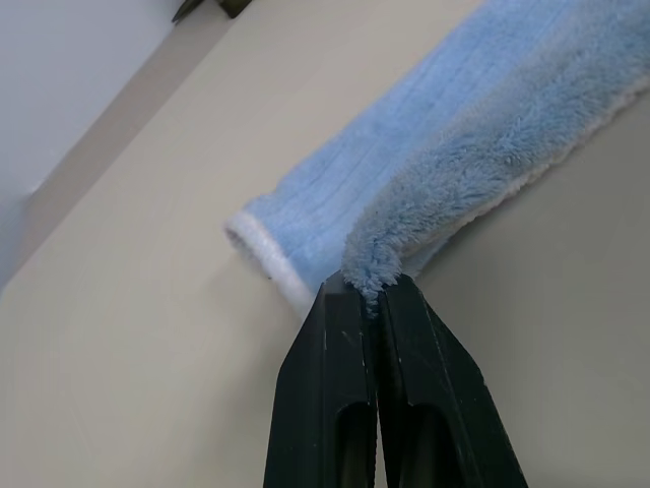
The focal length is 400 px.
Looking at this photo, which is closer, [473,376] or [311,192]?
[473,376]

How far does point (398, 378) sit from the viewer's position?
6.3 centimetres

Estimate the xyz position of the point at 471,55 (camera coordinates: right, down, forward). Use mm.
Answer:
(61, -79, 166)

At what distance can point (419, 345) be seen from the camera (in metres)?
0.07

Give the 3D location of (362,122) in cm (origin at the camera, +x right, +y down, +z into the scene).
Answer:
(1.7, -5.4, 17.7)

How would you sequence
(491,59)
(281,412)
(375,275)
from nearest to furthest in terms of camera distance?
(281,412), (375,275), (491,59)

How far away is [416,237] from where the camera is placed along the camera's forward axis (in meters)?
0.09

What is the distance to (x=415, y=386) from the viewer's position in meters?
0.06

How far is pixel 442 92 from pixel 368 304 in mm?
123

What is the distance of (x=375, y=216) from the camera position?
0.09 metres

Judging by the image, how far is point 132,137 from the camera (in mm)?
458

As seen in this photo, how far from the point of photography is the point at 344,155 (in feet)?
0.56

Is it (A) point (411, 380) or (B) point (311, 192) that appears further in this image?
(B) point (311, 192)

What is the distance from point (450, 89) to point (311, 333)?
0.13 m

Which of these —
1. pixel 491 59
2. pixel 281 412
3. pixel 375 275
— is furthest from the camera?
pixel 491 59

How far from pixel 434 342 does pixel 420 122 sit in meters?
0.12

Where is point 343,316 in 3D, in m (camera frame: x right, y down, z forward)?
(0.003, 0.013, 0.072)

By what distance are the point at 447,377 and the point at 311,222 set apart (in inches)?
3.98

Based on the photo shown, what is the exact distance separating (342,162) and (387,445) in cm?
12.3

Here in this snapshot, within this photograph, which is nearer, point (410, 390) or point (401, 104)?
point (410, 390)

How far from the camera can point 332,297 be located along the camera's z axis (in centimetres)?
7.7

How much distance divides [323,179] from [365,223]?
3.34 inches

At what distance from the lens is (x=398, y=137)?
16.7cm
